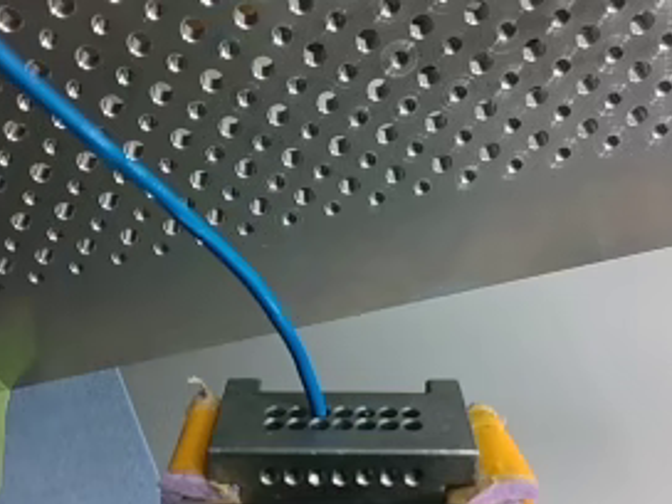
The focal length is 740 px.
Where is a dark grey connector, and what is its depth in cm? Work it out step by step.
Location: (339, 468)
Endpoints: (211, 441), (475, 441)
Size in pixels = 475 - 211 = 264 px
Actual size: about 4.0 cm
Distance = focal length * actual size / size in pixels = 740 * 4.0 / 264 = 11.2 cm
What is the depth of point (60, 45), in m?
0.268
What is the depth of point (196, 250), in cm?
33.9
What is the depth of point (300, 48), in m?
0.275
